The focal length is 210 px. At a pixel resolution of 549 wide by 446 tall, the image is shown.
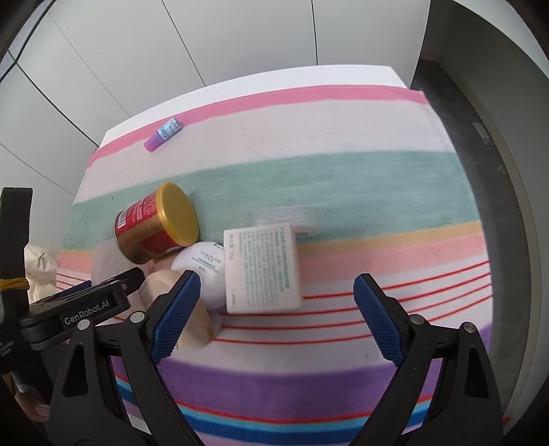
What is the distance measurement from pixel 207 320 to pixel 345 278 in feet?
0.352

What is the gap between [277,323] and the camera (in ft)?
0.499

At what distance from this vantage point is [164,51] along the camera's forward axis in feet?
1.770

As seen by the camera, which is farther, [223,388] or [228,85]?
[228,85]

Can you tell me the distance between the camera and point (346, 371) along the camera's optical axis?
0.128m

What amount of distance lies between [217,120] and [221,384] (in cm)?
28.6

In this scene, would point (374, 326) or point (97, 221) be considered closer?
point (374, 326)

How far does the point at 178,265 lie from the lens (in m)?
0.151

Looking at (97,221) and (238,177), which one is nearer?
(238,177)

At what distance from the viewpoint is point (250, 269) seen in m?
0.118

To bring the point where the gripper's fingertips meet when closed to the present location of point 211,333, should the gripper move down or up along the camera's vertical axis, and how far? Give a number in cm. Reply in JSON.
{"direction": "down", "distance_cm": 4.4}

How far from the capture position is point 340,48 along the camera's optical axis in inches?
22.59

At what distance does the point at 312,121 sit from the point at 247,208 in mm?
119

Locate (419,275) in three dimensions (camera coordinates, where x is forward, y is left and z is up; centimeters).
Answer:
(14.3, -12.1, -4.9)

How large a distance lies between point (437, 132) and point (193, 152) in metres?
0.295

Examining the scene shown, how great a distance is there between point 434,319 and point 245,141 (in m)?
0.257

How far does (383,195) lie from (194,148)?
21.0 cm

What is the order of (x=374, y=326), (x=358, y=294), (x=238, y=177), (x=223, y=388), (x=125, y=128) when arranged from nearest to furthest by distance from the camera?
1. (x=374, y=326)
2. (x=358, y=294)
3. (x=223, y=388)
4. (x=238, y=177)
5. (x=125, y=128)

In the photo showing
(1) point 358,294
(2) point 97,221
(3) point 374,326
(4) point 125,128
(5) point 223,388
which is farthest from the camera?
(4) point 125,128

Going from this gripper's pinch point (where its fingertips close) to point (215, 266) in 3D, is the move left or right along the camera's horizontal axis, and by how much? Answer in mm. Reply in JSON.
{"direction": "left", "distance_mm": 47}

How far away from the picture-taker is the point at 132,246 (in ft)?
0.477

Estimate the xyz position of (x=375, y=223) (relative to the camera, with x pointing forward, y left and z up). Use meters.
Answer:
(0.165, -0.085, -0.006)

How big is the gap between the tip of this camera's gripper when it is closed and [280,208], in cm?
5.5

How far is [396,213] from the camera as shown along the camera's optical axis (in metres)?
0.165

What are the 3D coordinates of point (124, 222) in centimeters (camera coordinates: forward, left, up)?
(14.4, 12.6, -0.5)

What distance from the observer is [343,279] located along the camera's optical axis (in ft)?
0.510

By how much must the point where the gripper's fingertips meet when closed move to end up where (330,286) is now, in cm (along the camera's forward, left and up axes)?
(2.6, -4.2, -1.8)
